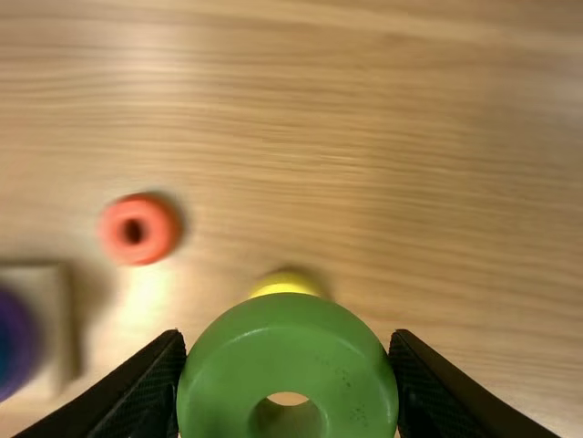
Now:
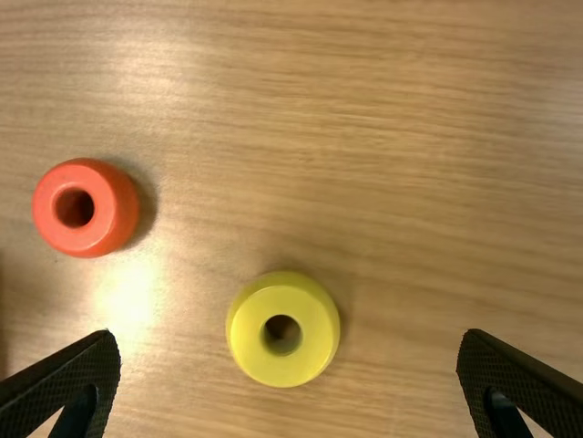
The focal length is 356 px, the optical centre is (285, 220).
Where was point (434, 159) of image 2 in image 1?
[392, 187]
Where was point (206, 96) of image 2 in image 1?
[222, 143]
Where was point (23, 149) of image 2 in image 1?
[87, 185]
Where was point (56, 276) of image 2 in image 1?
[117, 278]
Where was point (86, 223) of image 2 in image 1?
[142, 241]
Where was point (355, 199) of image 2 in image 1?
[335, 217]
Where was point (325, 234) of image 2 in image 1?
[313, 243]
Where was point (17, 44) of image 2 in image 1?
[79, 107]
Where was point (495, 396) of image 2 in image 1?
on the gripper
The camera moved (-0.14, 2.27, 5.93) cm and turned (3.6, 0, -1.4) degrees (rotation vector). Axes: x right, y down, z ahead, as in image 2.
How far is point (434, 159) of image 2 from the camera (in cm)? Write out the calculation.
In image 1: (392, 187)
Lens distortion: small
With the camera's turn undone = (392, 187) rotated by (-3.6, 0, 1.4) degrees = (392, 212)
Shift in y = 212 - 159 = 53 px
Pixels from centre = 212 - 220 = -8 px
Depth = (focal length · move down - pixels from centre · move ahead) / shift = (356 · 2.27 - (-8) · 5.93) / 53 = (808.12 - (-47.44)) / 53 = 855.56 / 53 = 16.1 cm
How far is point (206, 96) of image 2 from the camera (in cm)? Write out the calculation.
In image 1: (222, 143)
Lens distortion: small
With the camera's turn undone = (222, 143) rotated by (-3.6, 0, 1.4) degrees = (224, 165)
Shift in y = 165 - 96 = 69 px
Pixels from centre = 165 - 220 = -55 px
Depth = (focal length · move down - pixels from centre · move ahead) / shift = (356 · 2.27 - (-55) · 5.93) / 69 = (808.12 - (-326.15)) / 69 = 1134.27 / 69 = 16.4 cm
